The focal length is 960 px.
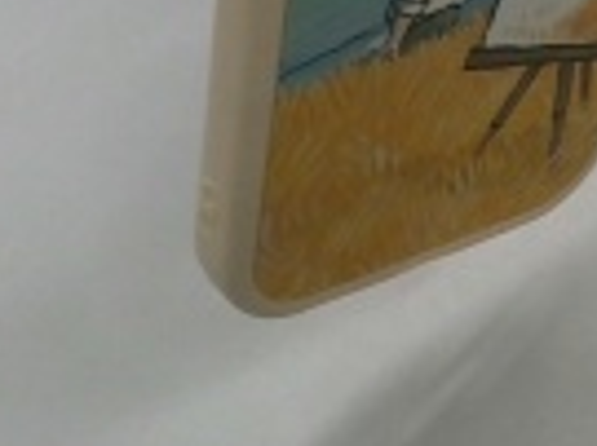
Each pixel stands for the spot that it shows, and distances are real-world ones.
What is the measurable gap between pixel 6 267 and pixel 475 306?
10.4 cm

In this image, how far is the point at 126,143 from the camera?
0.782 ft

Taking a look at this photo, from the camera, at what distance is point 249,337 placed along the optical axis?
0.664 feet

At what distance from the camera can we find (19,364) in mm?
198

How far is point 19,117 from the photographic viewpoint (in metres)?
0.244

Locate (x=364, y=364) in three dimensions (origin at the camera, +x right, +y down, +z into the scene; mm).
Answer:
(13, 29, 199)

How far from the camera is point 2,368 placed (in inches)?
7.77

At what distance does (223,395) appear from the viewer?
0.636 feet

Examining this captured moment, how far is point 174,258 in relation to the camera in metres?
0.216

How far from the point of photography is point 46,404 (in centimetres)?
19.3

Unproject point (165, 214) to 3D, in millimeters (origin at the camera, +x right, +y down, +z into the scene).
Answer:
(-31, -2, 224)

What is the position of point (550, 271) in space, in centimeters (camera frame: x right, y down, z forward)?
(5.5, 1.1, 21.3)

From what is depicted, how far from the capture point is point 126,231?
0.724 ft
